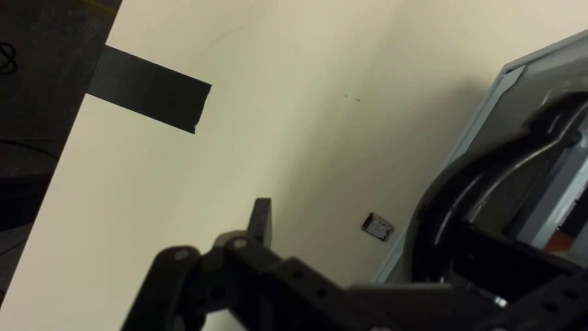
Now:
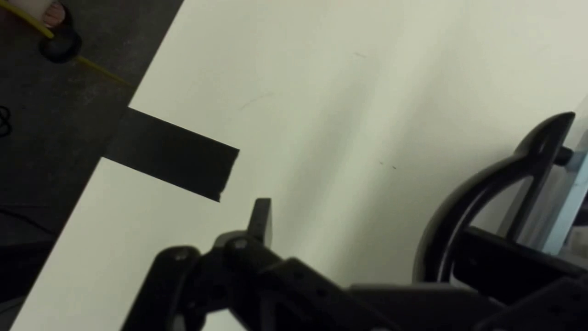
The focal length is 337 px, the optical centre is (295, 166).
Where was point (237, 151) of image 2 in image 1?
[209, 86]
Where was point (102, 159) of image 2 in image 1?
[86, 95]
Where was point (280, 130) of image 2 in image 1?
[249, 65]
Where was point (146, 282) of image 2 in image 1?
on the gripper
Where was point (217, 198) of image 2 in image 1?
[192, 131]
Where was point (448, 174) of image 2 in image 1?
[410, 107]
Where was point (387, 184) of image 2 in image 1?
[351, 117]
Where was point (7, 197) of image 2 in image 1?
[26, 132]
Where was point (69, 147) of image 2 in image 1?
[77, 84]
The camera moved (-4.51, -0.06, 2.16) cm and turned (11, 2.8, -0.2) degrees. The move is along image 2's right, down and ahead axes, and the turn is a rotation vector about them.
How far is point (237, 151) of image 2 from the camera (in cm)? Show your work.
In image 1: (209, 86)
Lens distortion: small
Without the rotation = (209, 86) rotated by (-11, -2.8, 0.2) degrees = (194, 151)
Parallax in x = 194 − 237 = -43 px
Pixels from centre = 194 − 295 = -101 px
Depth = (focal length × move right − pixels from centre × move ahead) / parallax = (337 × (-4.51) − (-101) × 2.16) / (-43) = (-1519.87 − (-218.16)) / (-43) = -1301.71 / (-43) = 30.3 cm
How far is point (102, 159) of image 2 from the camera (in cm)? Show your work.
In image 1: (86, 95)
Lens distortion: small
Without the rotation = (86, 95) rotated by (-11, -2.8, 0.2) degrees = (68, 159)
Parallax in x = 68 − 102 = -34 px
Pixels from centre = 68 − 295 = -227 px
Depth = (focal length × move right − pixels from centre × move ahead) / parallax = (337 × (-4.51) − (-227) × 2.16) / (-34) = (-1519.87 − (-490.32)) / (-34) = -1029.55 / (-34) = 30.3 cm
